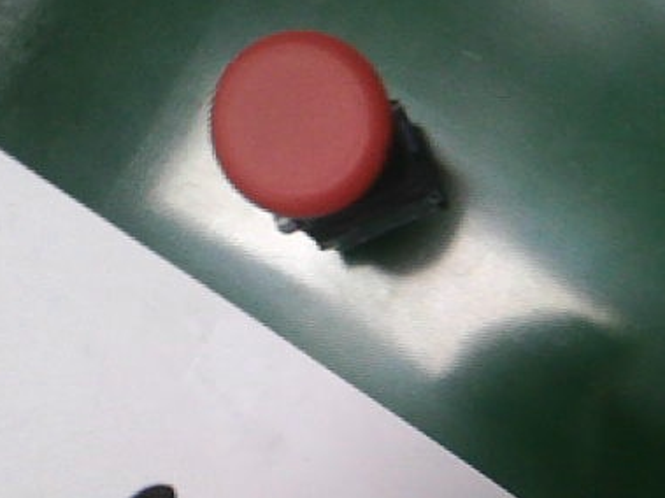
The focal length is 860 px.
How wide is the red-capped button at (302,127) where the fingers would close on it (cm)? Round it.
3
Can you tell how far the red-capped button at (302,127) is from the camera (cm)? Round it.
14
